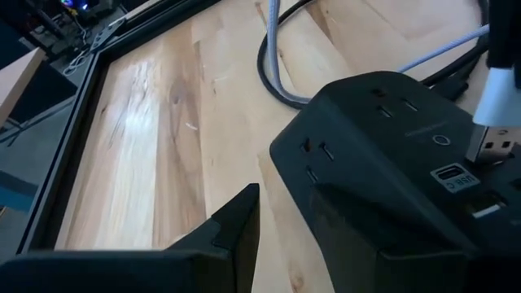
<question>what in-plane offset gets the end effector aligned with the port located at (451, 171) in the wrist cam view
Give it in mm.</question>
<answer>51 mm right; 20 mm up</answer>
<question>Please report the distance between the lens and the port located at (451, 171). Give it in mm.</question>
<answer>84 mm</answer>
